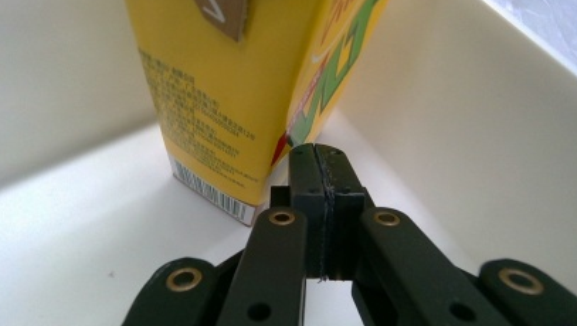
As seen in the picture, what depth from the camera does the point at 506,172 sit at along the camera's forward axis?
0.110 meters

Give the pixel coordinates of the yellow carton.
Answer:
(226, 102)

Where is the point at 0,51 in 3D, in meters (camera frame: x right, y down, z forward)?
(-0.082, -0.032, 0.086)

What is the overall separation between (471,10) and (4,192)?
0.179m

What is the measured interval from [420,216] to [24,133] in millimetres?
166

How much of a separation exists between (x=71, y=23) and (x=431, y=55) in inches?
4.71

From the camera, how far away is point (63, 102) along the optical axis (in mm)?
109

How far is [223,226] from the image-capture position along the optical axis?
0.421 feet

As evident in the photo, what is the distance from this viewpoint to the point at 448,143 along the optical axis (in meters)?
0.123

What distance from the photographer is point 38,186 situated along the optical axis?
0.121 metres

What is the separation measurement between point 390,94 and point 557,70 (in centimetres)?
5.7

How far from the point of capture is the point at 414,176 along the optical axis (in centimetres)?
14.4

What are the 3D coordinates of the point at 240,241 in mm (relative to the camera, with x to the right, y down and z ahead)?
(-20, 32, 125)

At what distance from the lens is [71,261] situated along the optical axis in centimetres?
11.3

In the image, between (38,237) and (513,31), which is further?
(38,237)

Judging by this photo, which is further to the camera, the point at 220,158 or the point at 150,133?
the point at 150,133

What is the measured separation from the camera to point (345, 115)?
0.532ft
